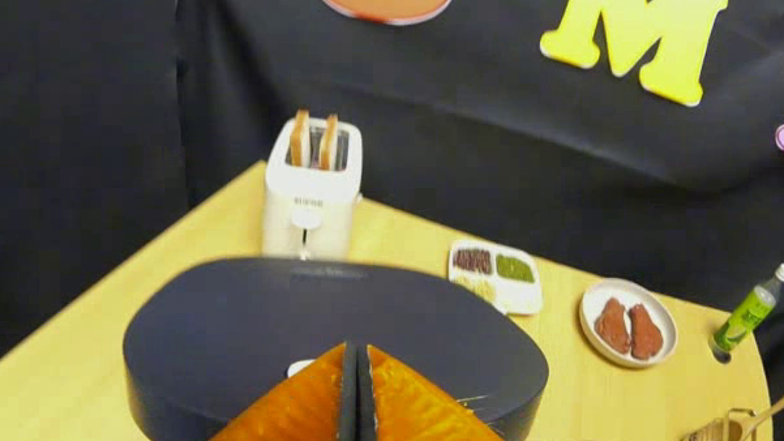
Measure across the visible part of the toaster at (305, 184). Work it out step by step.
Physical size ≈ 11.4 cm
Edge pixels: (265, 182), (359, 188)
Size in the image = √((359 - 265)² + (188 - 182)²) = 94 px
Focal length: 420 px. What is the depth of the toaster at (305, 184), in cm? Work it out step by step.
Depth = focal length × physical size / size in the image = 420 × 11.4 / 94 = 50.9 cm
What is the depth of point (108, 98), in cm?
70.8
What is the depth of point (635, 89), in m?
0.643
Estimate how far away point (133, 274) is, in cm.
49.2
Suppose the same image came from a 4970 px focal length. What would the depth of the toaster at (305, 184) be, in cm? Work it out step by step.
Depth = focal length × physical size / size in the image = 4970 × 11.4 / 94 = 602.7 cm
